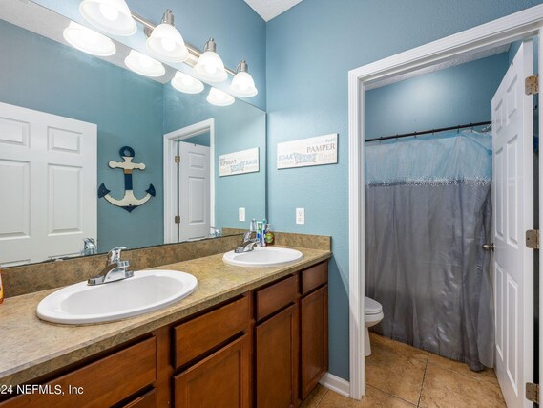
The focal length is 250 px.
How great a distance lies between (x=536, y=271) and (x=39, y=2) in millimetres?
2461

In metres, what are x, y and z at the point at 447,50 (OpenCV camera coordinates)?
(0.90, -0.79, 1.24)

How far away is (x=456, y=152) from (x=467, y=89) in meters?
0.76

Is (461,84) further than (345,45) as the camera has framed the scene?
Yes

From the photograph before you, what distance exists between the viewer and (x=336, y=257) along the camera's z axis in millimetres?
1645

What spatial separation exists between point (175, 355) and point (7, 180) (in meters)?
0.88

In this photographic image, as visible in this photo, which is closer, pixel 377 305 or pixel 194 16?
pixel 194 16

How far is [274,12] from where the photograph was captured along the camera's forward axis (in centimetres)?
195

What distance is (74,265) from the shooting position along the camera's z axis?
1095 mm

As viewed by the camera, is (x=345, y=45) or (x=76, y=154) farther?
(x=345, y=45)

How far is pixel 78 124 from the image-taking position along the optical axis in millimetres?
1125

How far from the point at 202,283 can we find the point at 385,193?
6.09 feet

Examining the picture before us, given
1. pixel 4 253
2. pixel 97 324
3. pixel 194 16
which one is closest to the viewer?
pixel 97 324

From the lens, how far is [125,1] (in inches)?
48.8

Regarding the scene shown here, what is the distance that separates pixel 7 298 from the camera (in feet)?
3.05

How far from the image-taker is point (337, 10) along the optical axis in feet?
5.37

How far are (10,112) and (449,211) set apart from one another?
103 inches

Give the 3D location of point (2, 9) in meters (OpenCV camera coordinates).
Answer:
(-0.98, -0.71, 0.97)

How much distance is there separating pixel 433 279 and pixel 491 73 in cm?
184

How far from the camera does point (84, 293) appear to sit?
97cm

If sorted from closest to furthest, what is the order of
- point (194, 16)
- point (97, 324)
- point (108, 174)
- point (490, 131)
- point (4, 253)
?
point (97, 324) → point (4, 253) → point (108, 174) → point (194, 16) → point (490, 131)

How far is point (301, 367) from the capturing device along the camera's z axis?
4.62ft

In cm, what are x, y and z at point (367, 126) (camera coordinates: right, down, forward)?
(110, -87, 279)
